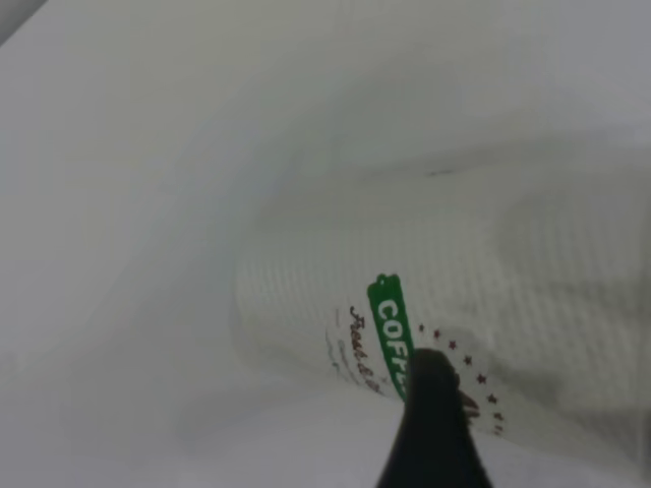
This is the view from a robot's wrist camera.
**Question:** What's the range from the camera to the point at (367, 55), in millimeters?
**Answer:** about 255 millimeters

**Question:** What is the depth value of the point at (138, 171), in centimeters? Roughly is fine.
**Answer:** about 30 centimeters

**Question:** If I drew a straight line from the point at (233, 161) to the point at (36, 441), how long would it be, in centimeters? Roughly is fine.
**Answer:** about 17 centimeters

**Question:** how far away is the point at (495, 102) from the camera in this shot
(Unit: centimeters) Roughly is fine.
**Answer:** about 24 centimeters

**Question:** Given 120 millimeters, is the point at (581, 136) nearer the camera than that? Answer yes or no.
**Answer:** no

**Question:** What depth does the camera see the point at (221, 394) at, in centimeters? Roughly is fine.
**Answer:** about 27 centimeters

